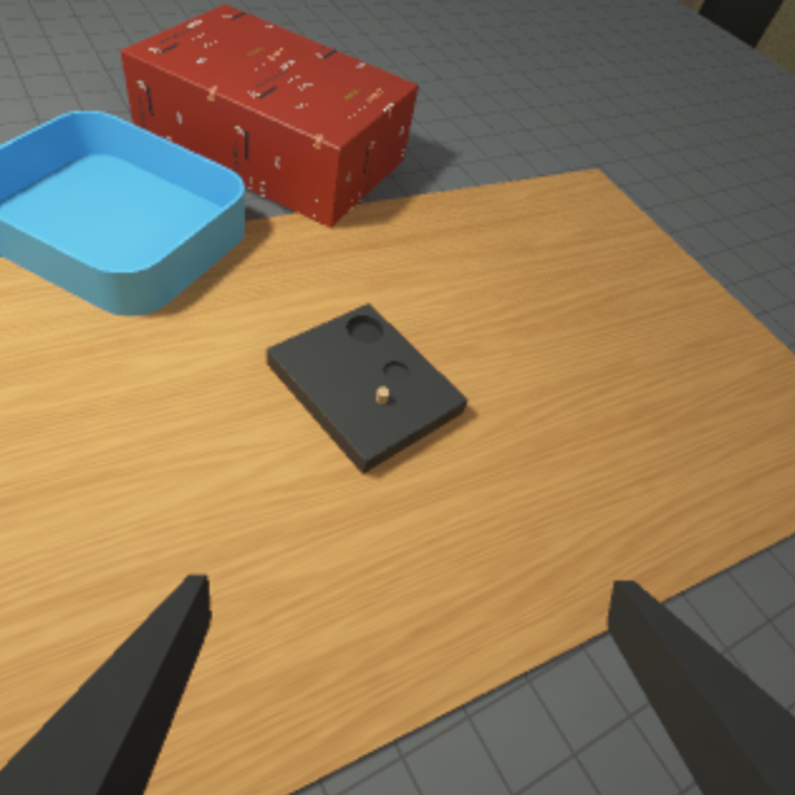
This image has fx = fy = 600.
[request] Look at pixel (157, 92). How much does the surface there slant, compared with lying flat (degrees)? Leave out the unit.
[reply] 90
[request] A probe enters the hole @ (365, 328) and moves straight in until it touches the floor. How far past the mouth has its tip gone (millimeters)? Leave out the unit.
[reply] 6
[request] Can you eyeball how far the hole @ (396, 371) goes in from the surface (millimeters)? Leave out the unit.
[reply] 3
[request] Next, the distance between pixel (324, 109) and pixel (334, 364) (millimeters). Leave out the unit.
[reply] 187
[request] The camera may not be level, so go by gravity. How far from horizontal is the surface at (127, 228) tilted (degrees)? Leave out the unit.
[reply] 0
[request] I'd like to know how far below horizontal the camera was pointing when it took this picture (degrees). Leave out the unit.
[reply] 49
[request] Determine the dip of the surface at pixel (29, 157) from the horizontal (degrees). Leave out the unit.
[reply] 90
